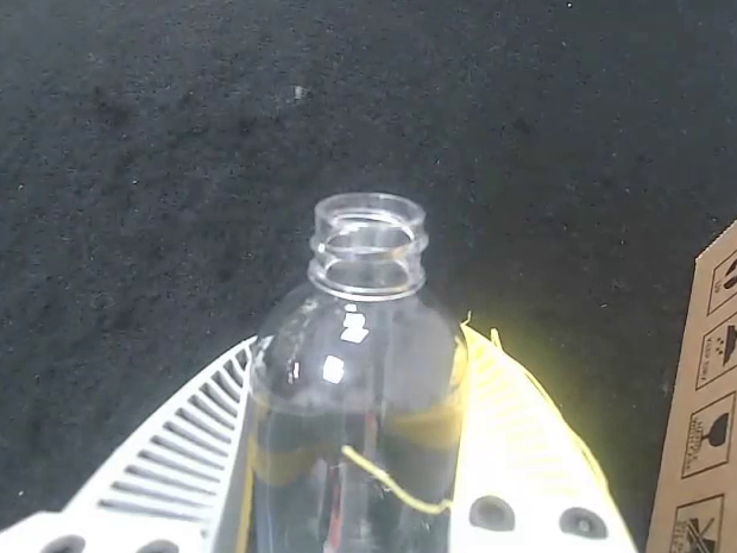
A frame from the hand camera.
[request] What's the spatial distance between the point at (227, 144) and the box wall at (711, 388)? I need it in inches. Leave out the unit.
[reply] 8.0
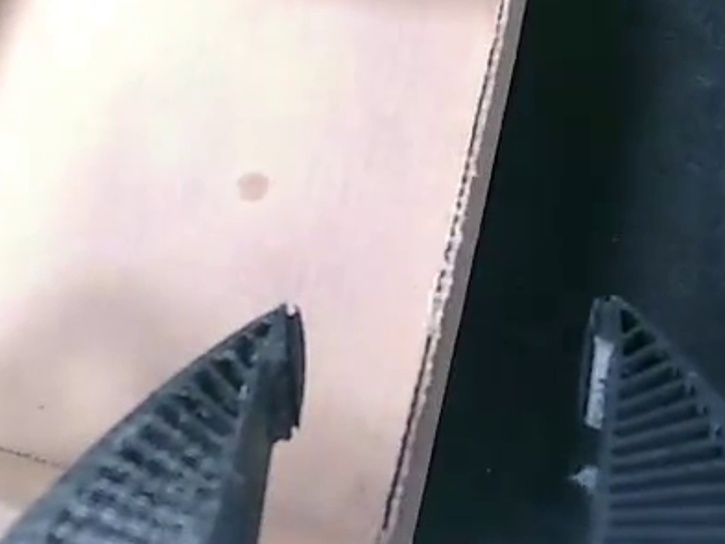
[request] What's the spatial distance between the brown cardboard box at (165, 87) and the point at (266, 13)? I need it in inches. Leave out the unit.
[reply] 1.5
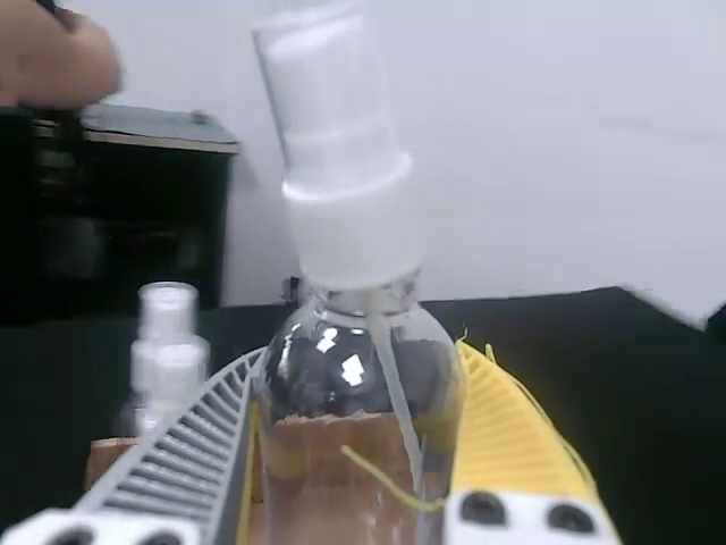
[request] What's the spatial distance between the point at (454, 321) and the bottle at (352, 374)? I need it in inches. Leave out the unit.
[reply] 18.8
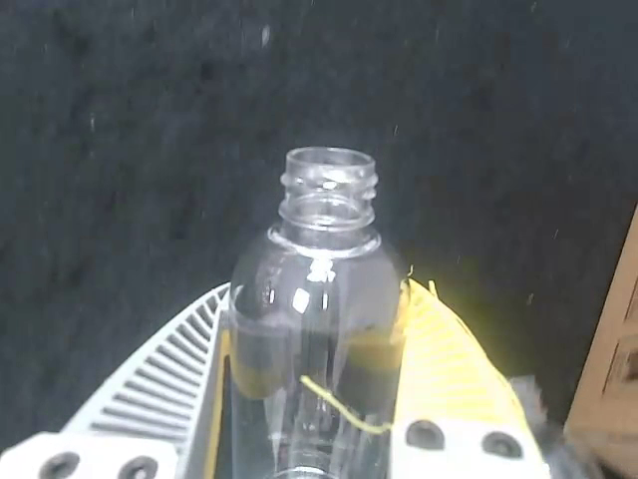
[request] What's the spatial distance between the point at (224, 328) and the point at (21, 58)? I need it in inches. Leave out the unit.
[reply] 6.6
